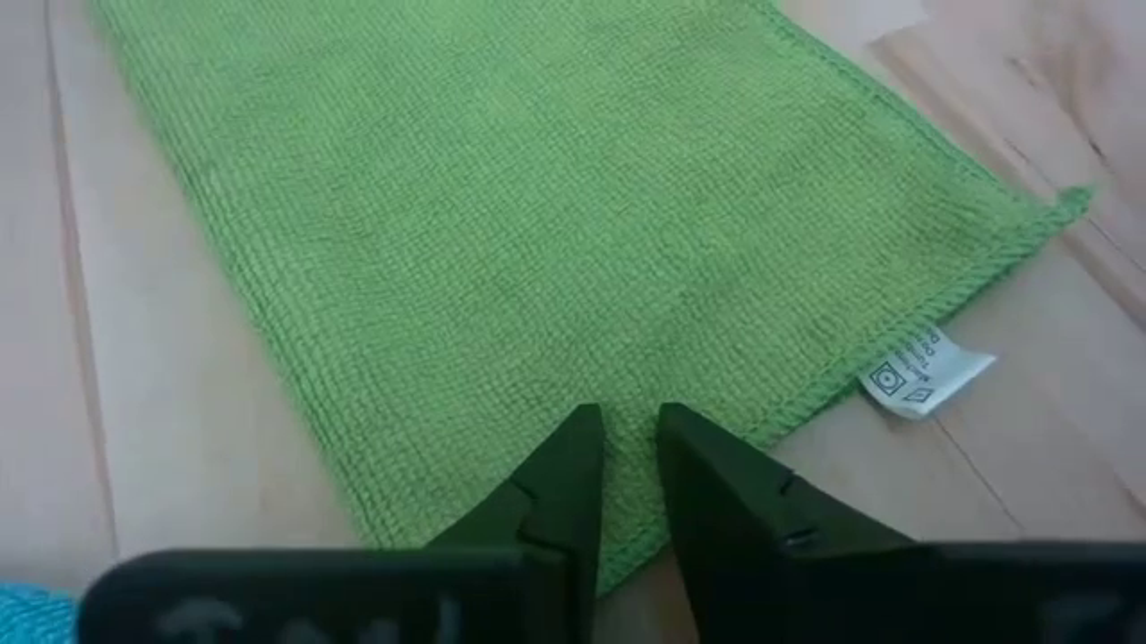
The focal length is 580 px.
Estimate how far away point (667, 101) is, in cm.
13.8
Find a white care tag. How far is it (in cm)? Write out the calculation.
Location: (924, 378)
Endpoints: (908, 344), (948, 398)
Apparent size = √((948 - 908)² + (398 - 344)²) = 67 px
Physical size ≈ 1.2 cm
Distance from the camera = focal length · physical size / apparent size = 580 · 1.2 / 67 = 10.4 cm
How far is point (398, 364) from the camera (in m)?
0.117
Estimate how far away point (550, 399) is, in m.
0.112
